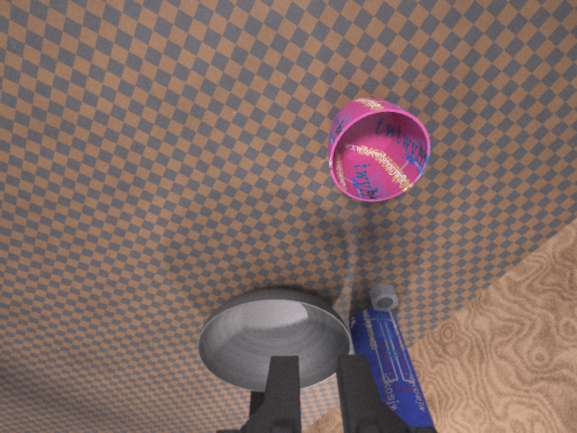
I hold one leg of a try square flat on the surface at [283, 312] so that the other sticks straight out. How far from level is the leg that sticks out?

roughly 90°

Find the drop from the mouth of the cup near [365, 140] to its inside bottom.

roughly 4.9 centimetres

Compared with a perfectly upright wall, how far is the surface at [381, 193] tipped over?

roughly 3°

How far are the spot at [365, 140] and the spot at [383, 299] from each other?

roughly 18.4 centimetres

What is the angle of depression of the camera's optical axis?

roughly 56°

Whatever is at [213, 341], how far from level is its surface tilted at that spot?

roughly 48°

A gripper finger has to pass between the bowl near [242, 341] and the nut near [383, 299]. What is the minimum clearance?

roughly 3.7 centimetres

